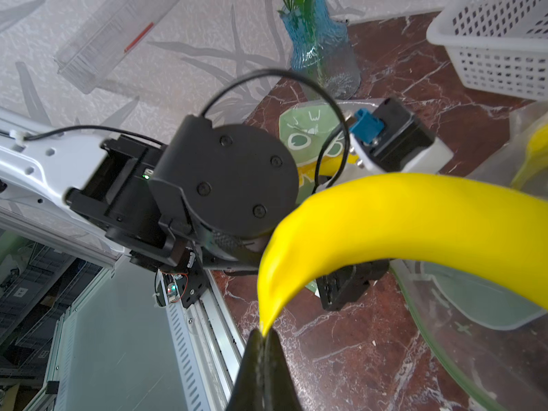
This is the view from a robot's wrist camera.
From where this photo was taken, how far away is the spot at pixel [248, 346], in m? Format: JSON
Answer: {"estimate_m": 0.082}
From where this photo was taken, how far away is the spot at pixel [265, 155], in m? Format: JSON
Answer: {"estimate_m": 0.123}
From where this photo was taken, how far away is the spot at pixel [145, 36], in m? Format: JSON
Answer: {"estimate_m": 0.542}
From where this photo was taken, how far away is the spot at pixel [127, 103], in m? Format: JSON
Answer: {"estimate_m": 0.608}
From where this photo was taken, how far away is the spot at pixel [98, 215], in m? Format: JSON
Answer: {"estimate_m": 0.160}
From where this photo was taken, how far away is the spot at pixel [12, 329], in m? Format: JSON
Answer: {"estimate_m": 1.667}
